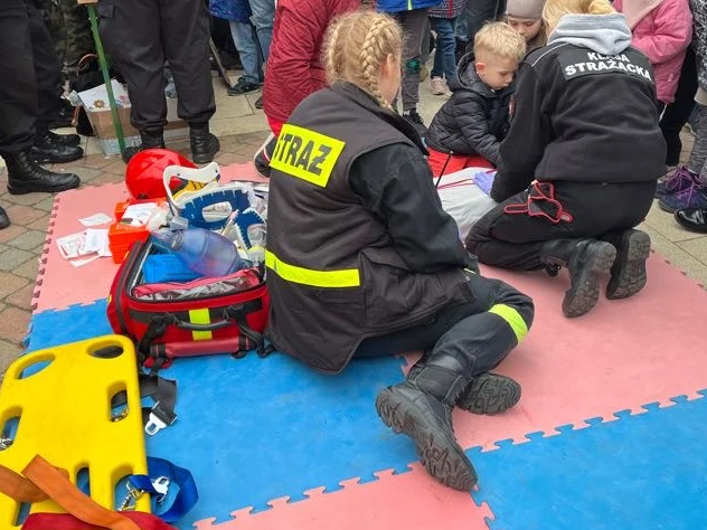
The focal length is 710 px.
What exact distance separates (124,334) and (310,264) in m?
0.88

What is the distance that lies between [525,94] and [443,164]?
1.15m

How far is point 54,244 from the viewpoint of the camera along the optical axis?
12.5ft

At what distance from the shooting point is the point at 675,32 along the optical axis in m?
3.70

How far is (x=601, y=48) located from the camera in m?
2.84

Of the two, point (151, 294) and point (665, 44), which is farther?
point (665, 44)

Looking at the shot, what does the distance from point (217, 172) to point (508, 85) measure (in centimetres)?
167

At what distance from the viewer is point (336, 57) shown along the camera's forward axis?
2.44m

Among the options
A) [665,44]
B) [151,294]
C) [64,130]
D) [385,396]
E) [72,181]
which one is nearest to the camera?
[385,396]

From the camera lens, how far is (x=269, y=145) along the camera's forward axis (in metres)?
4.39

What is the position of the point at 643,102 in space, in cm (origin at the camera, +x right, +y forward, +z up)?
(121, 289, 68)

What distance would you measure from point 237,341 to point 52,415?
72cm

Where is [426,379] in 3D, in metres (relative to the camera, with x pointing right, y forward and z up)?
(0.24, 2.31, -0.37)

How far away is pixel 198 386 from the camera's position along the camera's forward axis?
106 inches

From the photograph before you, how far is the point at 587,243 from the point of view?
296cm

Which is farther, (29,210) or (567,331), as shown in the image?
(29,210)

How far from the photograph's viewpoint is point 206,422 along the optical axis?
2.52 meters

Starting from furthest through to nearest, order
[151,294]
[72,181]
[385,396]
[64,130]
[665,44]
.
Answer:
[64,130]
[72,181]
[665,44]
[151,294]
[385,396]

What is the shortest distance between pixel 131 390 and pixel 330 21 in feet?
7.42

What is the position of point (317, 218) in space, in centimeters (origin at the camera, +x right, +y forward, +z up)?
(-12, 238, 16)

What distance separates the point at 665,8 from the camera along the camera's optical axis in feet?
12.2

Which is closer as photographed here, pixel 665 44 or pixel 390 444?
pixel 390 444

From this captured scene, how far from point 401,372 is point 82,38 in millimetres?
4577
